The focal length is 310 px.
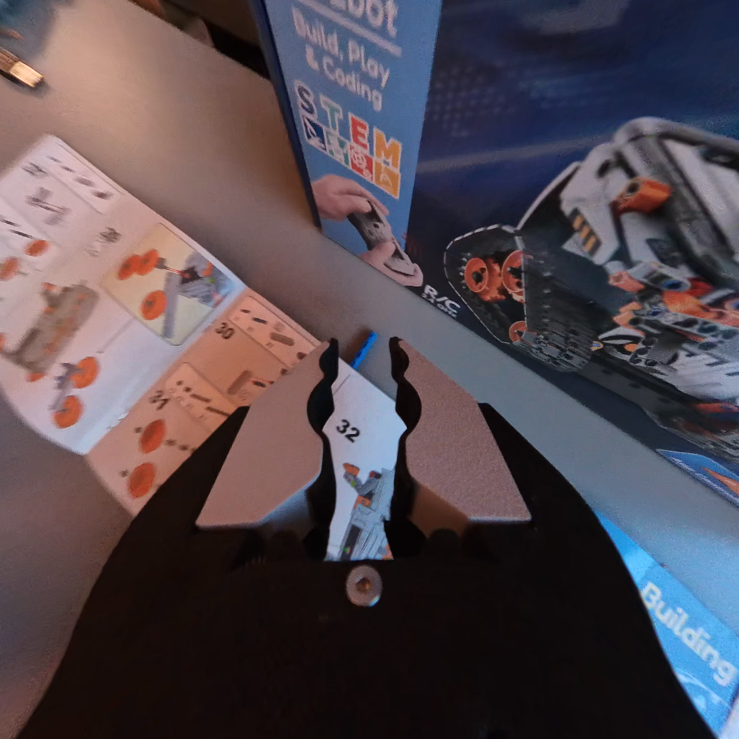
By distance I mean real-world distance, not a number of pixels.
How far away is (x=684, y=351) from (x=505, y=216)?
6.8 centimetres

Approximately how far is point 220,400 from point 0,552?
12.9 cm

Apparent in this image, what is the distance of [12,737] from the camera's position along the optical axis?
0.139 meters

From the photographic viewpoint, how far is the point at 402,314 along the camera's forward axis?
0.598ft

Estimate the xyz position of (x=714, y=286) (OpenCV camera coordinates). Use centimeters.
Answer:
(8.2, -2.0, 7.4)

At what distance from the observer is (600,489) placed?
6.33 inches

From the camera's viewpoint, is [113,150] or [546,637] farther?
[113,150]

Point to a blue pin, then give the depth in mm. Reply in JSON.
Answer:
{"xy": [363, 349], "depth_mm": 175}

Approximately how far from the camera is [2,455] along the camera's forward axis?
0.166 meters

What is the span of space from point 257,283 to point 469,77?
0.149 metres

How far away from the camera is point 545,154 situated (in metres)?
0.074

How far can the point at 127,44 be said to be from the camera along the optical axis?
0.756 ft

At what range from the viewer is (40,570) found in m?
0.153

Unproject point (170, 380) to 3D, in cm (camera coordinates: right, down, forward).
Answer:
(-10.8, 0.6, 16.9)

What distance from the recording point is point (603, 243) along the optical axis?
0.270ft

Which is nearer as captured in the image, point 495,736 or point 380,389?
point 495,736

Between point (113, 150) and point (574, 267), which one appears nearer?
point (574, 267)

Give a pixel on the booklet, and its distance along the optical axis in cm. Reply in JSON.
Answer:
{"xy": [168, 320], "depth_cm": 17.0}

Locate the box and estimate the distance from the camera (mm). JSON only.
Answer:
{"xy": [560, 200], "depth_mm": 80}

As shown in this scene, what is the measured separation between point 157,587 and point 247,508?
1.8cm
